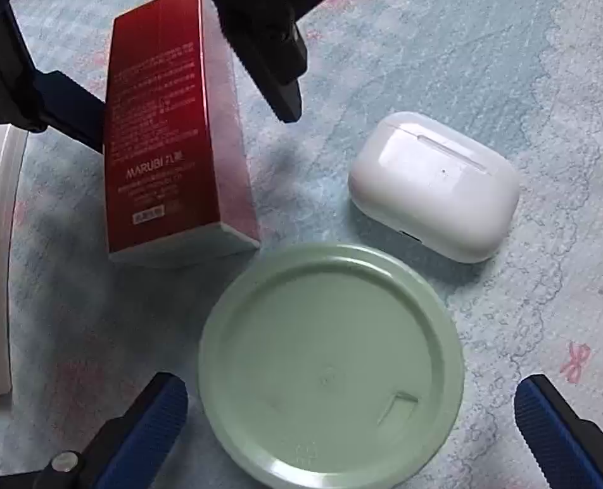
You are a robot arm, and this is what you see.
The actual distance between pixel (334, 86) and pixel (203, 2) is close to 0.062m.
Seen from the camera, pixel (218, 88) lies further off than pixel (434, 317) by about 0.035m.
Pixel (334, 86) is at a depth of 0.144m.
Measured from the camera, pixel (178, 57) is 0.117m away.
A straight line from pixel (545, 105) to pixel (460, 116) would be 0.041m long.
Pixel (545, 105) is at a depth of 0.131m.
